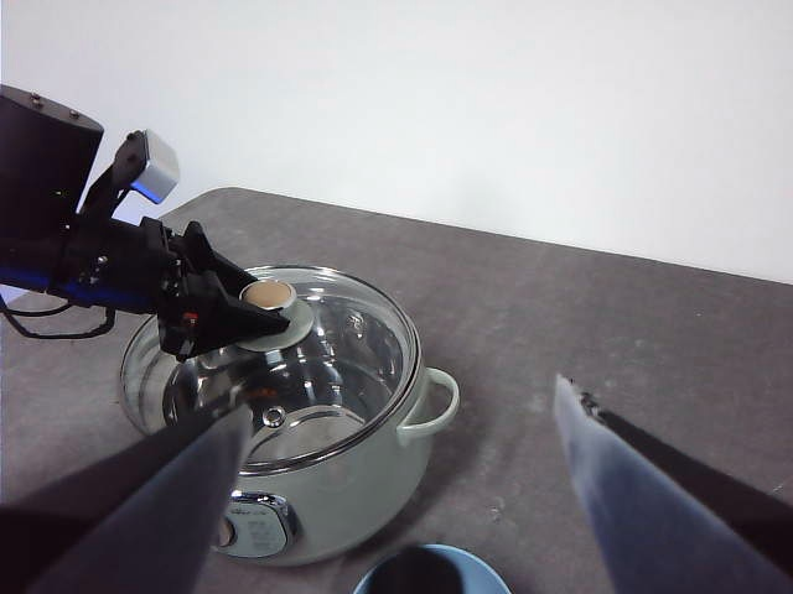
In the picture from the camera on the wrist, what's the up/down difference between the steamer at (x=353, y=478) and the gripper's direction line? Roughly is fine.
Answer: 20 cm down.
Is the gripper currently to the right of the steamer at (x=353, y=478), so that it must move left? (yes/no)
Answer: Yes.
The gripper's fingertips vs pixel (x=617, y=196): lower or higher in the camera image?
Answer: Lower.
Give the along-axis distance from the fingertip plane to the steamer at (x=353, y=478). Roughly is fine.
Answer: Approximately 22 cm.
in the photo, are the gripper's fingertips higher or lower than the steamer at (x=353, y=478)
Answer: Higher.
